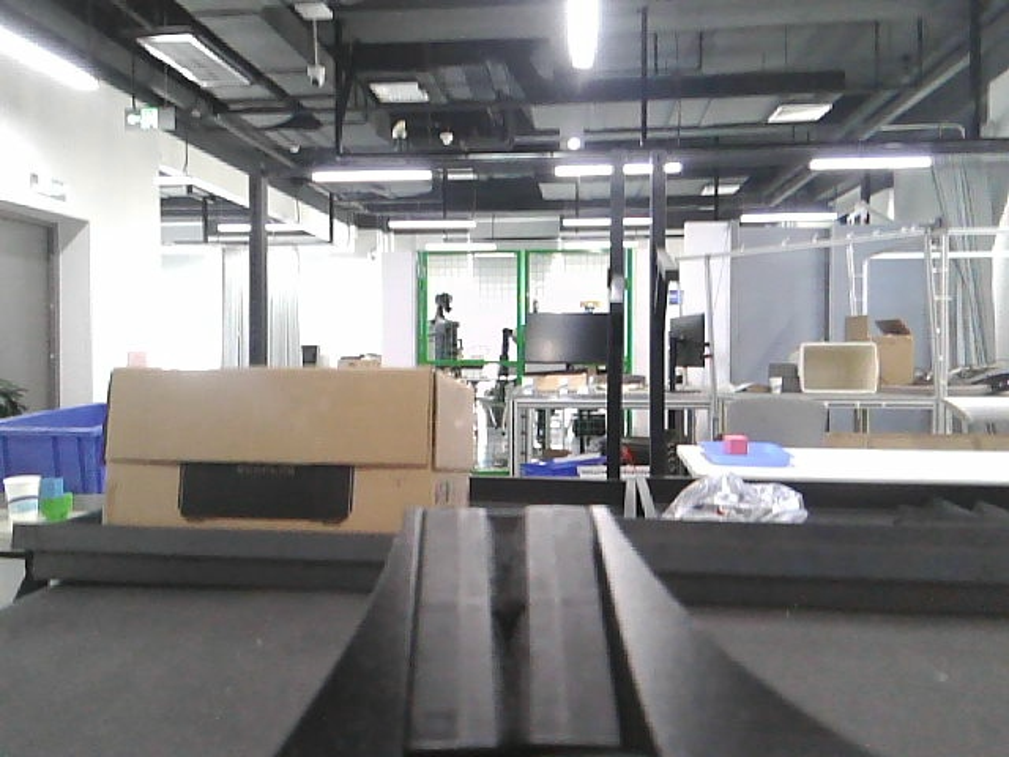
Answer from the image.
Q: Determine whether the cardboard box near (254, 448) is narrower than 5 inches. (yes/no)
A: No.
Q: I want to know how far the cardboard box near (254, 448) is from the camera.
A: About 103.5 centimetres.
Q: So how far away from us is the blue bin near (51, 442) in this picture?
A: About 162.4 centimetres.
